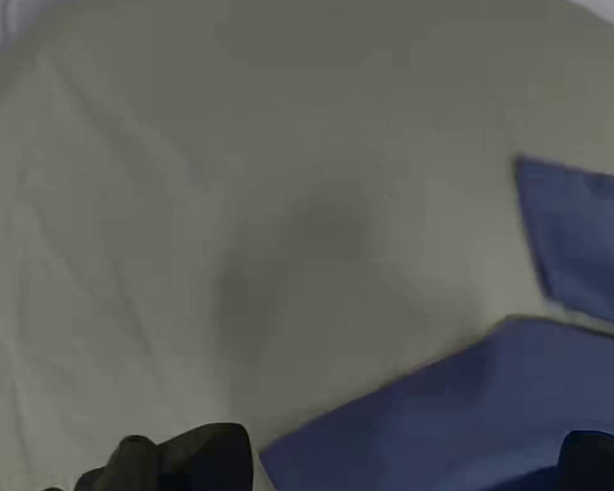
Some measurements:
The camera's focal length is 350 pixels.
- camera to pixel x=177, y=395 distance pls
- About 14.6 centimetres.
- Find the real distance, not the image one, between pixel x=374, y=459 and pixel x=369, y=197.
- About 13.3 centimetres.
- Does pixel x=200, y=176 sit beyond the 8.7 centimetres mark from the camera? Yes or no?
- Yes.
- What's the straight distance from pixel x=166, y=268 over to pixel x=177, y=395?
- About 6.3 centimetres.
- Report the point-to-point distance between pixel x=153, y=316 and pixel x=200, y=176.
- About 8.2 centimetres.
